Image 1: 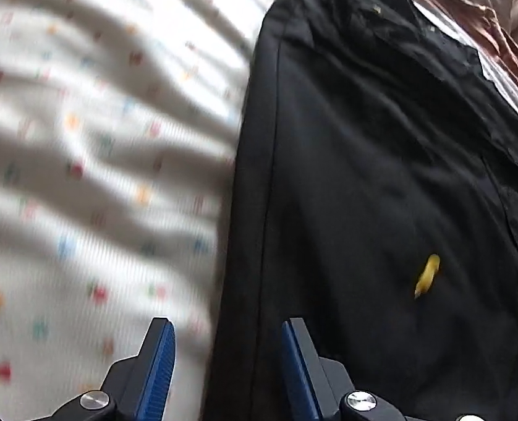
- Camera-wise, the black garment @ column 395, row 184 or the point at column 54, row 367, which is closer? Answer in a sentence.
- From the camera's viewpoint, the closer of the black garment @ column 395, row 184 and the point at column 54, row 367 is the point at column 54, row 367.
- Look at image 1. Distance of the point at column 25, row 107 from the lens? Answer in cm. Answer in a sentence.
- The camera depth at the point at column 25, row 107 is 14.4 cm.
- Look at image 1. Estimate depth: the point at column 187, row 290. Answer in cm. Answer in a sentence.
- The distance between the lens and the point at column 187, row 290 is 14.7 cm.
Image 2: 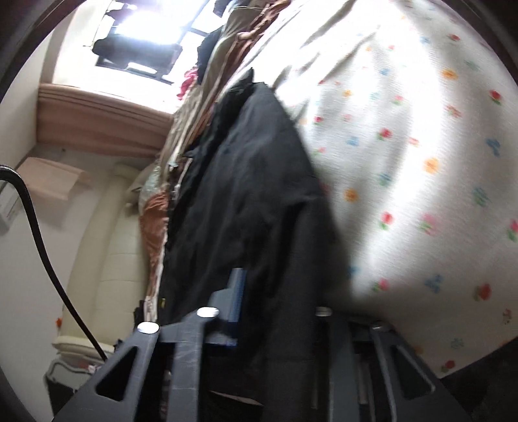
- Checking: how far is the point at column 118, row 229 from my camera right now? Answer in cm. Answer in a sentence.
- The distance between the lens and the point at column 118, row 229 is 137.8 cm.
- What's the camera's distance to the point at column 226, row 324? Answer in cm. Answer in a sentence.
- The camera is separated from the point at column 226, row 324 by 7.5 cm.
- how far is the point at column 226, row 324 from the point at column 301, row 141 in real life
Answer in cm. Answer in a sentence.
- The point at column 301, row 141 and the point at column 226, row 324 are 12.5 cm apart.
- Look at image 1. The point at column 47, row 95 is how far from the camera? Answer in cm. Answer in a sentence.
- Looking through the camera, the point at column 47, row 95 is about 15.4 cm away.
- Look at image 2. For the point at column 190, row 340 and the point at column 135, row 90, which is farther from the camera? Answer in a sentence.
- Between the point at column 190, row 340 and the point at column 135, row 90, the greater distance from the camera belongs to the point at column 135, row 90.
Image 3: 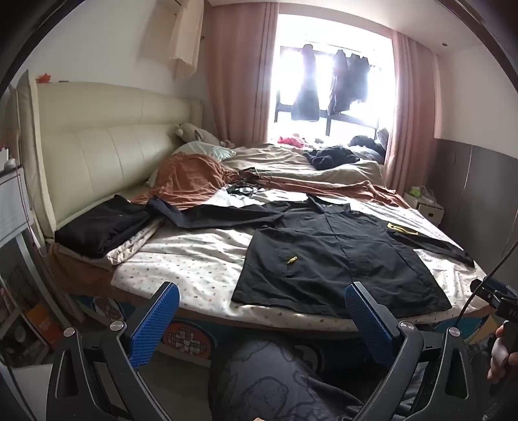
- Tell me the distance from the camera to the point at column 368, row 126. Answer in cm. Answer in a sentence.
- The camera depth at the point at column 368, row 126 is 250.5 cm.
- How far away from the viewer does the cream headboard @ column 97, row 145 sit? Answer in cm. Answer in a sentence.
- Seen from the camera, the cream headboard @ column 97, row 145 lies at a depth of 70.5 cm.
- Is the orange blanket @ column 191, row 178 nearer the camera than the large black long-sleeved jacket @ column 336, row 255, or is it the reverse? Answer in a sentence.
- Of the orange blanket @ column 191, row 178 and the large black long-sleeved jacket @ column 336, row 255, the one in front from the camera's view is the large black long-sleeved jacket.
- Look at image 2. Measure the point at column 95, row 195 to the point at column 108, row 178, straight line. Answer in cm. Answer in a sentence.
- The distance separating the point at column 95, row 195 and the point at column 108, row 178 is roughly 29.2 cm.
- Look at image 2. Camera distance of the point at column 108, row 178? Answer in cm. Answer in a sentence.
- From where the picture was taken, the point at column 108, row 178 is about 172.0 cm away.
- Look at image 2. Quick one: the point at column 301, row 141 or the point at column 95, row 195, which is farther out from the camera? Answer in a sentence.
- From the camera's viewpoint, the farther of the point at column 95, row 195 and the point at column 301, row 141 is the point at column 95, row 195.
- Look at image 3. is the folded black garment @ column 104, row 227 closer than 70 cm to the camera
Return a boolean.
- True
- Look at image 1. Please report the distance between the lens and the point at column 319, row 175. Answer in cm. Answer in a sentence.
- The distance between the camera and the point at column 319, row 175 comes out to 19.7 cm.
